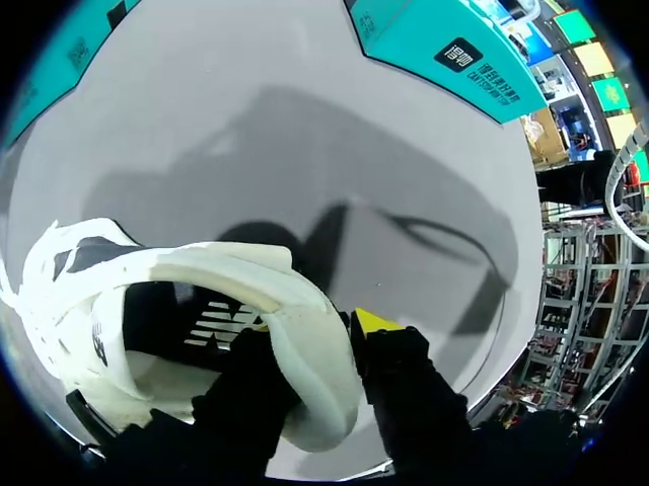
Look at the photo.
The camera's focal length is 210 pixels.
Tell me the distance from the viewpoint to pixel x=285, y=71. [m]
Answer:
0.162 metres
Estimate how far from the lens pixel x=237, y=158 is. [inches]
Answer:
5.9 inches
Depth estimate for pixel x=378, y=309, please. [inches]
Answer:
7.3 inches
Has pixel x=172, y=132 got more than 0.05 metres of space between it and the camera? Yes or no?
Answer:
yes
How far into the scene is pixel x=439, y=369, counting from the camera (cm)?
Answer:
21.7 centimetres
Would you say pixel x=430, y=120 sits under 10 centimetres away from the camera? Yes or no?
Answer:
no
